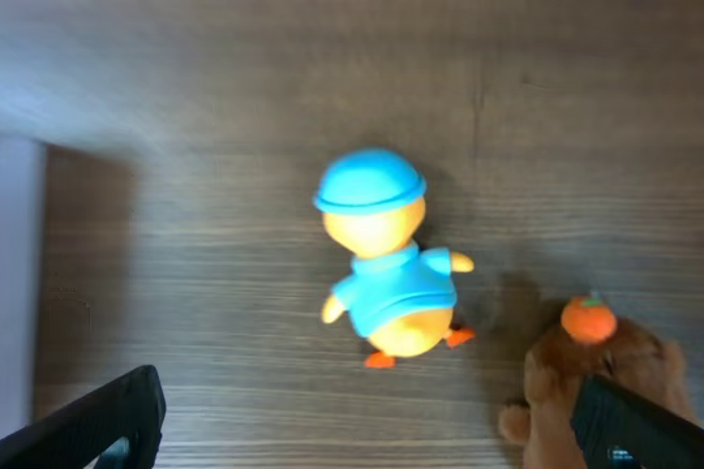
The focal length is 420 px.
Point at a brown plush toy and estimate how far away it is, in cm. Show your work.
Pixel: (595, 344)
Edge pixels: (499, 417), (673, 342)
Apparent span = sqrt((673 - 499)**2 + (417 - 342)**2) = 189 px
Physical span ~ 9.8 cm
Depth = focal length * physical span / apparent span = 420 * 9.8 / 189 = 21.8 cm
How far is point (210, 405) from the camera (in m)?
0.247
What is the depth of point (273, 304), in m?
0.242
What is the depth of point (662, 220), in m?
0.239
